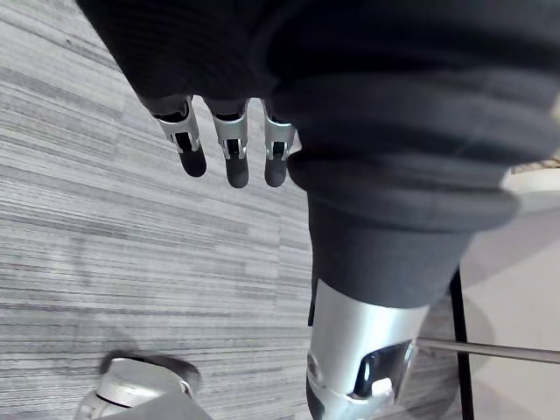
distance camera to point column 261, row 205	71.6 cm
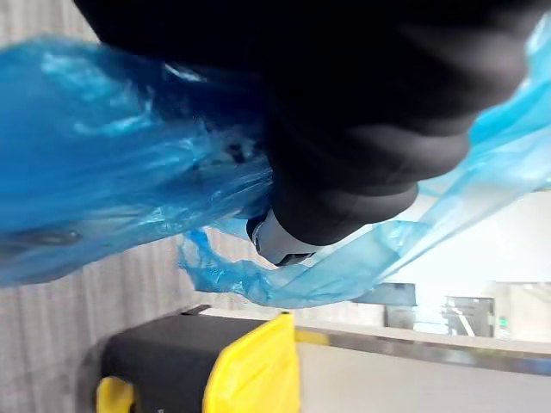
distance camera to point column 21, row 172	7.5 cm
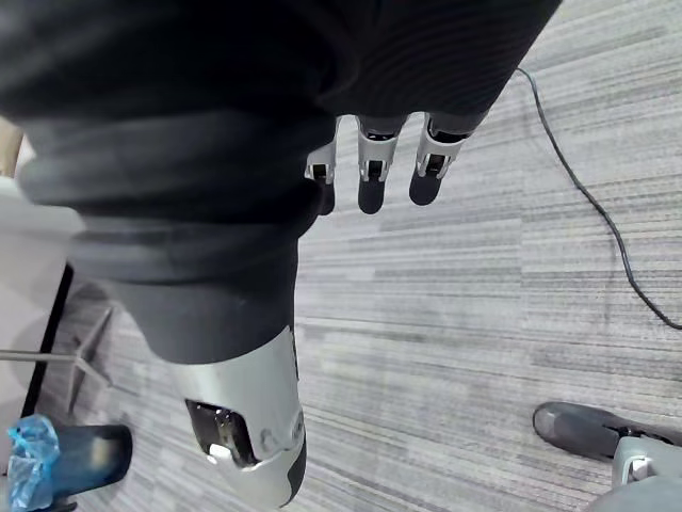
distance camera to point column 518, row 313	57.3 cm
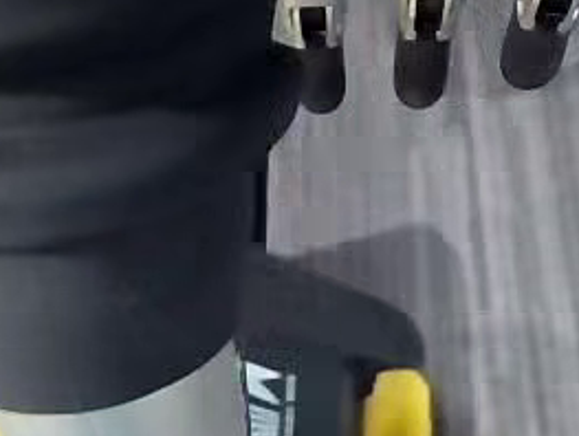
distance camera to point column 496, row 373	71.3 cm
